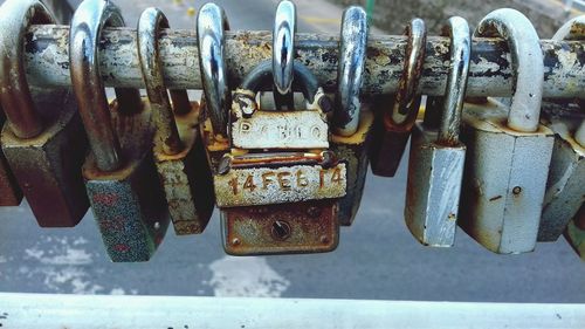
the padlock body at (129, 192) depth: 336 mm
the large padlock at (508, 148) depth: 332 mm
the shiny metal loop at (157, 79) depth: 310 mm
point (214, 143) depth: 323 mm
point (23, 143) depth: 328 mm
point (469, 124) depth: 345 mm
point (39, 112) observed depth: 333 mm
